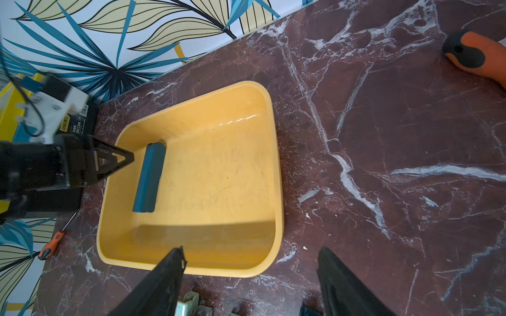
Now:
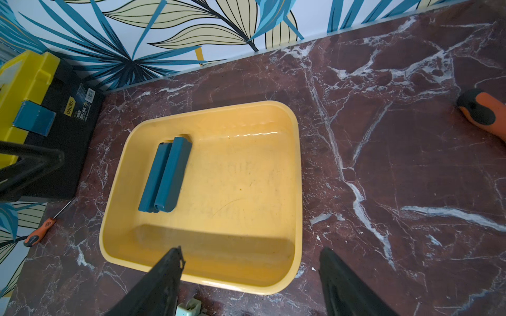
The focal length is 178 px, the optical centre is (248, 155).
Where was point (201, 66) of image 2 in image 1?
[183, 64]
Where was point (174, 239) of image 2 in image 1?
[170, 235]
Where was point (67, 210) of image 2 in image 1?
[73, 222]
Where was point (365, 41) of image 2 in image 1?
[341, 5]
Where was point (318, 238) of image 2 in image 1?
[307, 216]
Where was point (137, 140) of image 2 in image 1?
[125, 144]
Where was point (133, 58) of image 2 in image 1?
[117, 66]
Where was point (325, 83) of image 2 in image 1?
[303, 57]
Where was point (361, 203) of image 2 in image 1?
[349, 173]
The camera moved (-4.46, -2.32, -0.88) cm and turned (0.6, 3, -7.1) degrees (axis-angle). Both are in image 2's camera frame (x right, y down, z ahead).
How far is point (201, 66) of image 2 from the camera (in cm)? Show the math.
Same point in image 1: (183, 64)
Lens distortion: small, but non-square pixels can throw off triangulation
Estimated depth ≈ 50.3 cm
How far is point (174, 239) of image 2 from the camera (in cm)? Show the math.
Same point in image 1: (170, 235)
Lens distortion: small, but non-square pixels can throw off triangulation
Estimated depth ≈ 34.2 cm
